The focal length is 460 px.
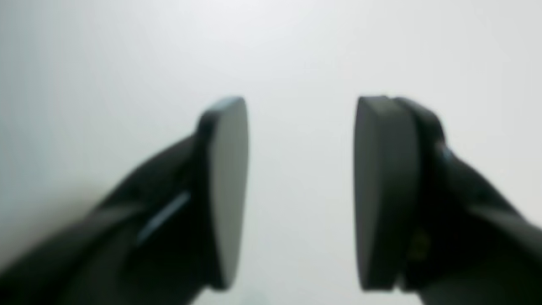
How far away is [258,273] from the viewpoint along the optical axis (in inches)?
7.13

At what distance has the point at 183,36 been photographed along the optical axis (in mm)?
168

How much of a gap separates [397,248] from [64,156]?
113mm

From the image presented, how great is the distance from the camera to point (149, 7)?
163 millimetres

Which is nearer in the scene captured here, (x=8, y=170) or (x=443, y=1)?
(x=8, y=170)

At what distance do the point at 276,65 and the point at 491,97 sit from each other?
0.412 feet

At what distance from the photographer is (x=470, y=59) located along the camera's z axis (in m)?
0.228

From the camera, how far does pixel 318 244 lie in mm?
192

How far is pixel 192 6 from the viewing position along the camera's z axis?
6.67 inches

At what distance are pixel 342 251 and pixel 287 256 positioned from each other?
0.026m

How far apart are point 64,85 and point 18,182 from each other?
0.034m

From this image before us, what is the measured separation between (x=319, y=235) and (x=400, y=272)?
102 millimetres

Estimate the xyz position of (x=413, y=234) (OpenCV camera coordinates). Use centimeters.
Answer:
(2.8, 1.6, 8.8)

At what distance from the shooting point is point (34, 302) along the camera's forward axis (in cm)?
5.8

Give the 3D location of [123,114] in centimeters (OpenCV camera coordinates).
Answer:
(-5.0, -1.3, 16.1)

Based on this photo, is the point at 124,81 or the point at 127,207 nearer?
the point at 127,207

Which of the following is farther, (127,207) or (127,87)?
(127,87)

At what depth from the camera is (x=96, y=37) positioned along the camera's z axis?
157 mm

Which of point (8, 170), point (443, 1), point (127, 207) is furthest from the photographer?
point (443, 1)

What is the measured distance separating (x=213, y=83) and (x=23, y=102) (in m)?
0.062

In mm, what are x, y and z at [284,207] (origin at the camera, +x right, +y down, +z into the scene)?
(6, 23, 186)

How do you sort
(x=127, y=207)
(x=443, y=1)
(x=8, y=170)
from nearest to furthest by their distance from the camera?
(x=127, y=207), (x=8, y=170), (x=443, y=1)

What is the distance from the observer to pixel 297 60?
7.37 inches
